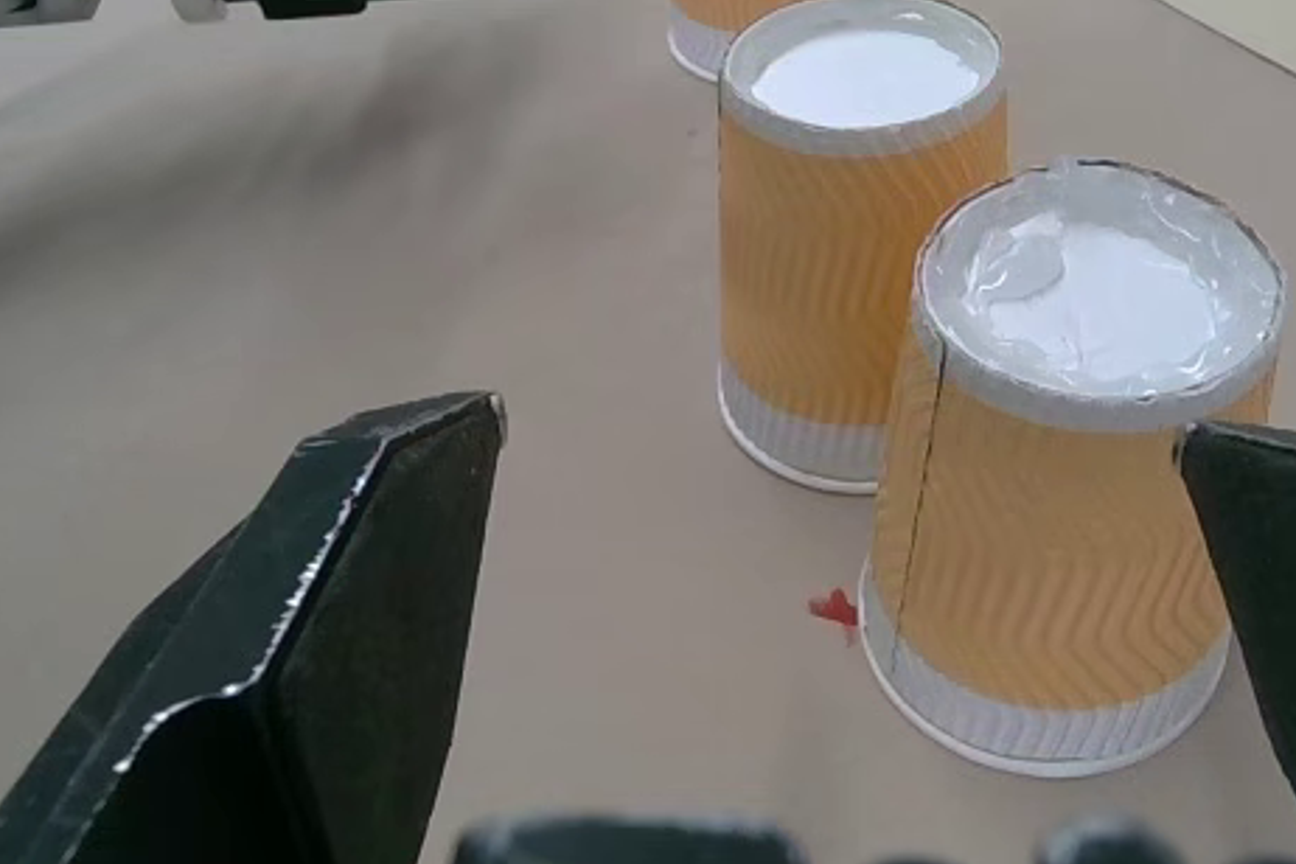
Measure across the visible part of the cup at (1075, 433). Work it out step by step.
Actual span ~ 10.9 cm
Opposite edges: (1018, 769), (1121, 166)
Span in pixels = sqrt((1121 - 1018)**2 + (769 - 166)**2) = 612 px
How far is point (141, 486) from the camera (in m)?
0.263
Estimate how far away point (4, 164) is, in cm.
37.0
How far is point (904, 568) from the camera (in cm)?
19.5
